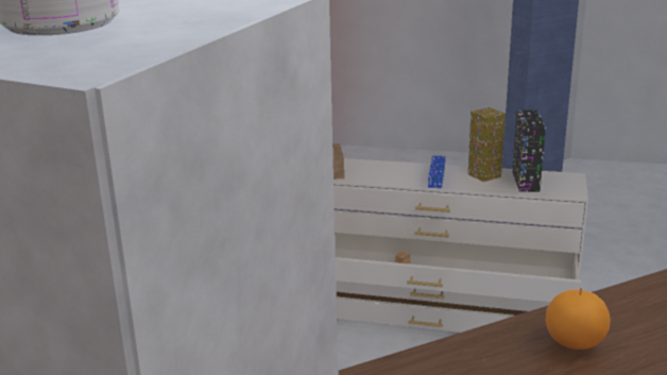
The depth of the point at (x=121, y=79) is 16.9 inches.
The point at (x=445, y=282) is at a depth of 95.8 inches.
Between the point at (x=554, y=318) and the point at (x=98, y=304), the more distant from the lens is the point at (x=554, y=318).
